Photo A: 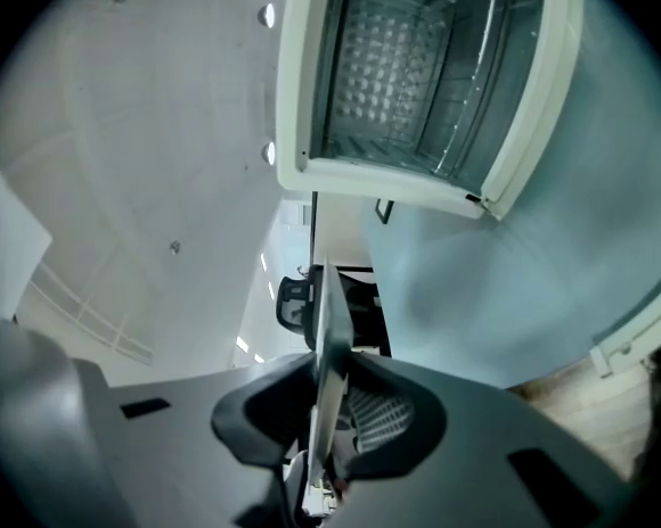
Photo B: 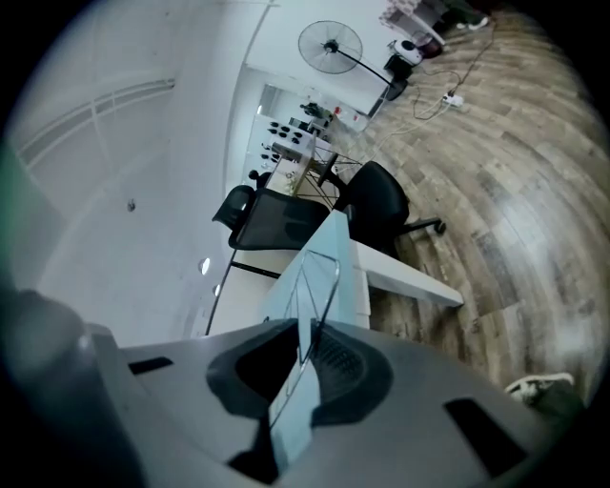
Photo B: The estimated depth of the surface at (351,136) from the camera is 2.31 m.
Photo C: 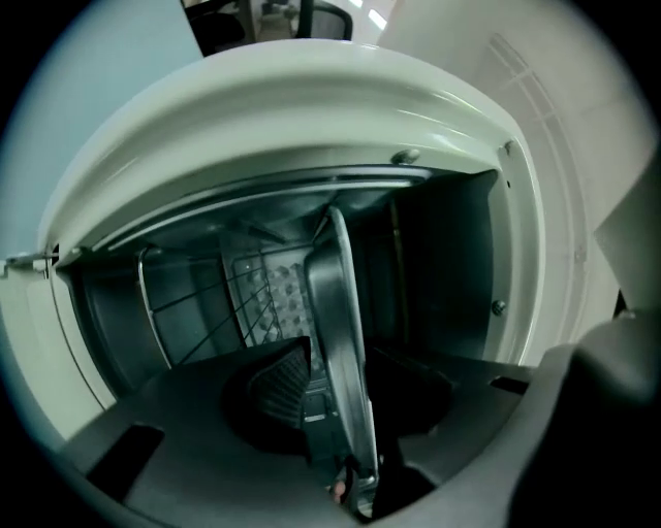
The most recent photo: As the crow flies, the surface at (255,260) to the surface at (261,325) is 0.12 m.
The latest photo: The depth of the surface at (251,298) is 0.25 m.
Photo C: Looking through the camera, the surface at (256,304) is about 0.26 m away.
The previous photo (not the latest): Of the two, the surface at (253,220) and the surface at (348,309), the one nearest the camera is the surface at (348,309).
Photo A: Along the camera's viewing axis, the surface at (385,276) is 0.52 m out.
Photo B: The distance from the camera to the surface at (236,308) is 0.78 m.
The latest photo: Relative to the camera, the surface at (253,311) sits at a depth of 0.26 m.
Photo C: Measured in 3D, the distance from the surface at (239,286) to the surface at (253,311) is 0.05 m.
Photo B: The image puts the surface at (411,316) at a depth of 0.66 m.
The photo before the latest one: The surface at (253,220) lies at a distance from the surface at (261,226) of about 0.07 m.
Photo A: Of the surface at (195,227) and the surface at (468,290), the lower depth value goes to the surface at (468,290).
